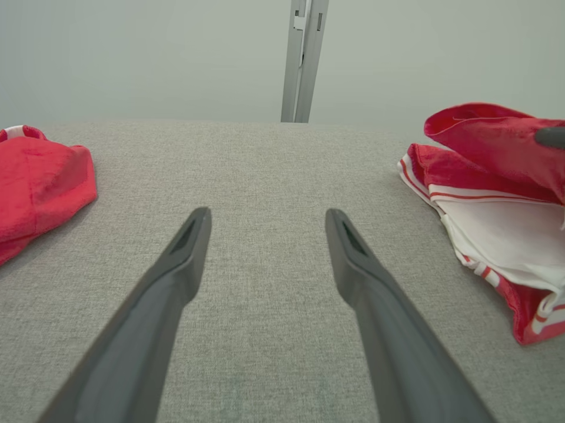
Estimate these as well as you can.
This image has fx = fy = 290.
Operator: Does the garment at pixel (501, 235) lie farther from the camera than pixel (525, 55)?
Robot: nope
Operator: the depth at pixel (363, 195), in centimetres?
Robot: 30 centimetres
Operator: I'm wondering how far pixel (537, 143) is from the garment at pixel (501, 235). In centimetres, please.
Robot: 8 centimetres
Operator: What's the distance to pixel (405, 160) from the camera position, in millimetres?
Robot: 314 millimetres
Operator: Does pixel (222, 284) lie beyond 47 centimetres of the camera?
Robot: nope
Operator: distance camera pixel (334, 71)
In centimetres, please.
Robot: 71 centimetres
